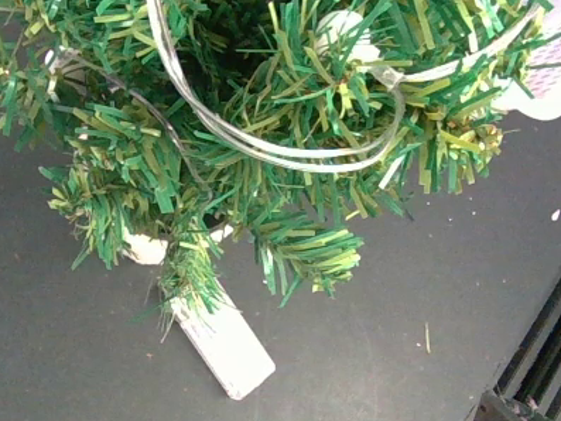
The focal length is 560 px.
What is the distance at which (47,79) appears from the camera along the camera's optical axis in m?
0.181

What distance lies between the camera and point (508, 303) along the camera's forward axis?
471 millimetres

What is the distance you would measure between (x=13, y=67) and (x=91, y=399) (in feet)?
0.694

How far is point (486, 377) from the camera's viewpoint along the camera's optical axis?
440 millimetres

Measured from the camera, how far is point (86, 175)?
6.65 inches

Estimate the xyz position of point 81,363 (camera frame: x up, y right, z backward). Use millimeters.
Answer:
(-90, -117, -315)

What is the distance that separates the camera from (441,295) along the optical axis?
0.443m

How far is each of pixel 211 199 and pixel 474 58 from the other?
0.326 ft

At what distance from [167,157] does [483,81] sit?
0.306 feet

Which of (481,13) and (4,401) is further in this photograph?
(4,401)

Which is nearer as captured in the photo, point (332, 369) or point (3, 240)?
point (3, 240)

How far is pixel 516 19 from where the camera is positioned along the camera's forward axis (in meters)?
0.164

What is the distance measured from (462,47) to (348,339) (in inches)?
10.93

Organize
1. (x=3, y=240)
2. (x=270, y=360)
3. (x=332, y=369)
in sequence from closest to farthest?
(x=3, y=240)
(x=270, y=360)
(x=332, y=369)

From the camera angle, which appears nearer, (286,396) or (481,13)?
(481,13)

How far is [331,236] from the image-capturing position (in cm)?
21.8

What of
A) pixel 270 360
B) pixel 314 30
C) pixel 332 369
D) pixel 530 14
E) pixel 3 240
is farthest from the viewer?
pixel 332 369

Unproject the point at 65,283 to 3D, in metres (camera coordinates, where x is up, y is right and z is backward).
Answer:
(-0.044, -0.130, -0.325)

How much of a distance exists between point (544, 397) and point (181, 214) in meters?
0.389

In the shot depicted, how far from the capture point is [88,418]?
30.7 centimetres

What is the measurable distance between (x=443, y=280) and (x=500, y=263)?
66 mm

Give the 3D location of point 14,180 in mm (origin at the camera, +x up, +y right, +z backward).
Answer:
(19, -164, -330)

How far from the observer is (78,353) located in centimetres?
31.5
